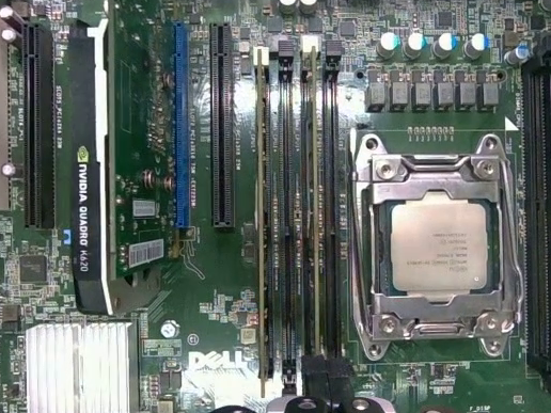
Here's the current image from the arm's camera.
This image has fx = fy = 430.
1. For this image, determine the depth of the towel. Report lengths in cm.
I can't see the towel here.
2. Estimate depth: the point at (410, 165). Report lengths in cm.
18.8 cm from the camera.
3. If I'm looking through this camera, how far away is the CPU? Report lengths in cm.
18.4 cm, roughly.
4. Guess how far the point at (43, 122) is from the lens. Report lengths in cm.
Close to 19.3 cm.
